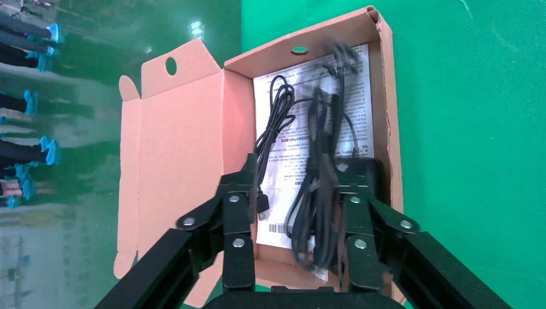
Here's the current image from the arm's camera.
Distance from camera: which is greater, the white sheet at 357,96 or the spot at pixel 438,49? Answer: The white sheet at 357,96
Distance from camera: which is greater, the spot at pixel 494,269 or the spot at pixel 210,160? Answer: The spot at pixel 210,160
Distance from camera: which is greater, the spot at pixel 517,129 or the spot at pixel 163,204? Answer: The spot at pixel 163,204
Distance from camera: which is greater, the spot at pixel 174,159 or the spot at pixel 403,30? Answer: The spot at pixel 174,159
